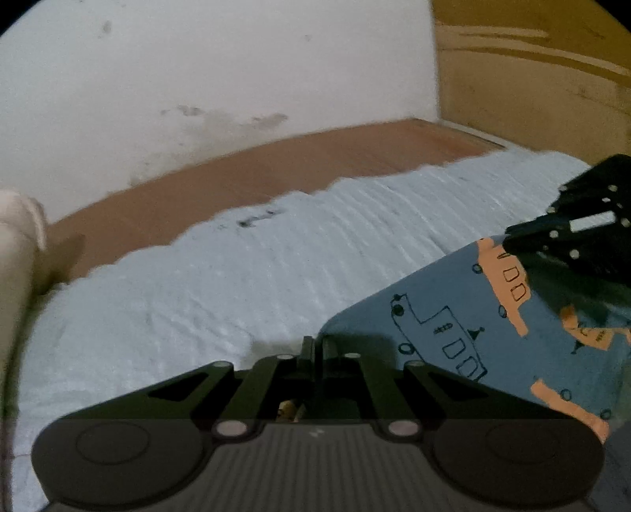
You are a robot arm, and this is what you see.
In the comparison between the spot at (400, 253) and the spot at (150, 144), the closer to the camera is the spot at (400, 253).
The range from the camera to the spot at (97, 206) is 87 centimetres.
Between the spot at (238, 494) and the spot at (307, 42), the one that lies farther from the camera is the spot at (307, 42).
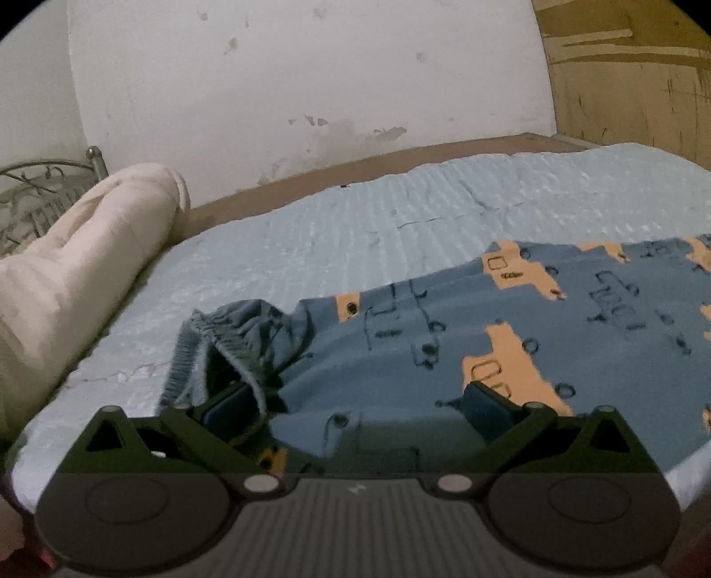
In the comparison between the spot at (460, 211) and the spot at (504, 101), the closer to the camera is the spot at (460, 211).
The range from the camera to the spot at (204, 194) is 139 centimetres.
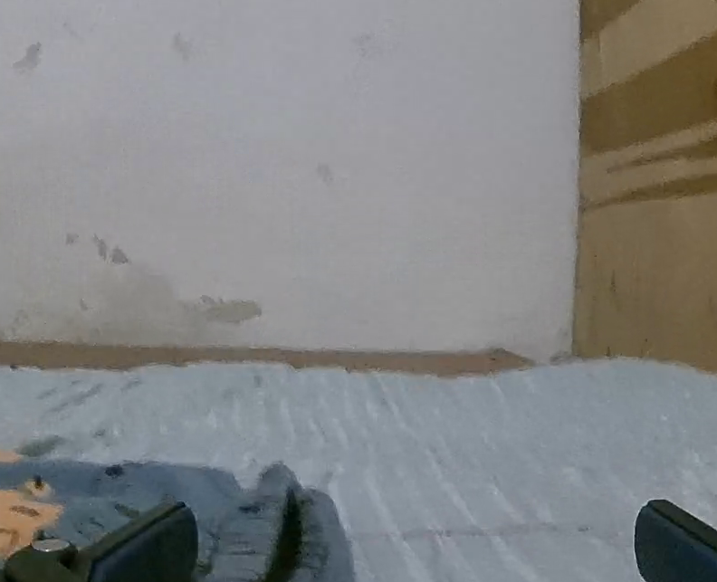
The range from the camera to the spot at (596, 338) is 150 centimetres.
